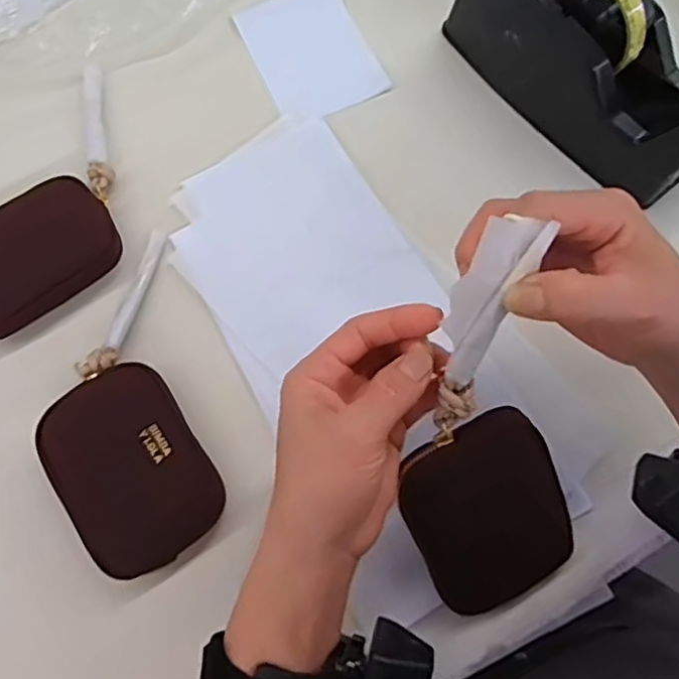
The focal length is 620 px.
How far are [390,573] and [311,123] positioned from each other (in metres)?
0.31

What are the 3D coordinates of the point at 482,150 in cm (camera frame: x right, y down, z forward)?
(10.4, -14.1, 45.6)

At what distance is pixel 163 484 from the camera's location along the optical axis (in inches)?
14.49

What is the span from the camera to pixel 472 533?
0.35 m

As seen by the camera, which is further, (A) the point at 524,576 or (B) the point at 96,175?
(B) the point at 96,175

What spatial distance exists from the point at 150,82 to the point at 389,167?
192 mm

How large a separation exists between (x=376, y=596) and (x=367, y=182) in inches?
10.65

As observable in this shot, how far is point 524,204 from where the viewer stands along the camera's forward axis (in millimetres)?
283

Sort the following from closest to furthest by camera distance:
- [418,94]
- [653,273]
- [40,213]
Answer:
1. [653,273]
2. [40,213]
3. [418,94]

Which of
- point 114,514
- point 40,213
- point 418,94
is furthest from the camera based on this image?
point 418,94

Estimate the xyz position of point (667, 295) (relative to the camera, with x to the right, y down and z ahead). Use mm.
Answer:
(138, -20, 275)

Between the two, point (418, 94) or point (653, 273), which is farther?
point (418, 94)

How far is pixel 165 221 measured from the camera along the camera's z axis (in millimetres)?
423

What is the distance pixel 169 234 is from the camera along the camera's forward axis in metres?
0.42

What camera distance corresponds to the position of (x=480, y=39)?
444 mm

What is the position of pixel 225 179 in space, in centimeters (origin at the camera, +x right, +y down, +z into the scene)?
(-8.4, -11.7, 43.4)

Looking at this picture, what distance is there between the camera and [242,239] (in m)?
0.42

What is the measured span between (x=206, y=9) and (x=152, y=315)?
0.822 feet

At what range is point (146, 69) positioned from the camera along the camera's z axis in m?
0.45

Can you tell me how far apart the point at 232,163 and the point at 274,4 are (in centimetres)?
14.5

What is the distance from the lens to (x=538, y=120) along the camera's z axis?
45.3 centimetres

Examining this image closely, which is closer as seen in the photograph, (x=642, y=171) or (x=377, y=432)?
(x=377, y=432)

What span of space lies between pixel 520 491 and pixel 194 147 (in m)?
0.31
